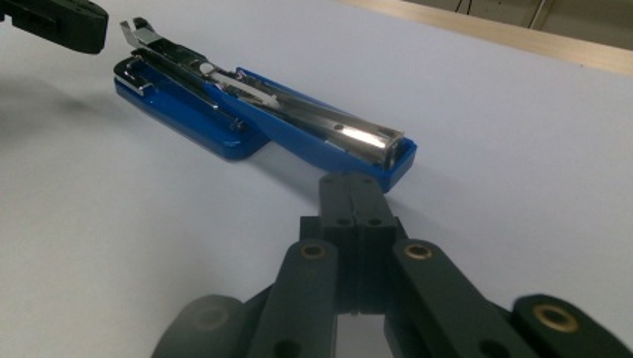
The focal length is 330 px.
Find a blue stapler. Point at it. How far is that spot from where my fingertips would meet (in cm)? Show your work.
Where the fingertips would meet: at (341, 197), depth ≈ 11.2 cm
Blue stapler: at (232, 109), depth ≈ 17.0 cm
Ahead = object depth − fingertip depth = 17.0 − 11.2 = 5.8 cm
Right of the fingertips ≈ -5.3 cm
Down from the fingertips ≈ -4.3 cm
Straight-line distance = √(ahead² + right² + down²) = √(5.8² + (-5.3)² + (-4.3)²) = 9.0 cm
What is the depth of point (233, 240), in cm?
14.3
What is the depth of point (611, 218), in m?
0.14
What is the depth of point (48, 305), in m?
0.13
